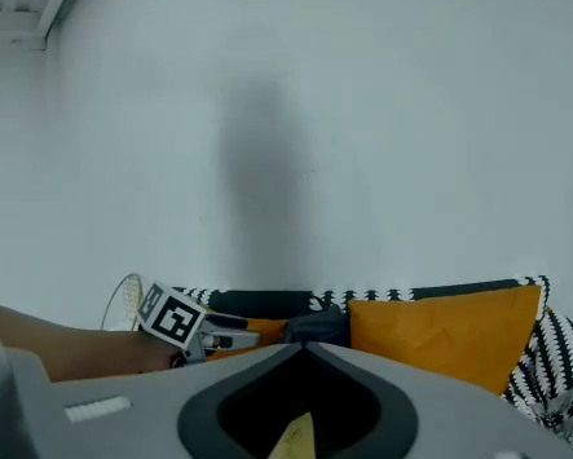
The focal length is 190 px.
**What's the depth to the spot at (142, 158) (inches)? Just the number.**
27.0

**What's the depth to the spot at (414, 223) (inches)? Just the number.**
18.0

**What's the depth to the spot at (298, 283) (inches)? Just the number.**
26.1

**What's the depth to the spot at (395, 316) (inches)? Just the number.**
18.7

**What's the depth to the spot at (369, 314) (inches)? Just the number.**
20.1

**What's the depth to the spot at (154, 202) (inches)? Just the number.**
29.2

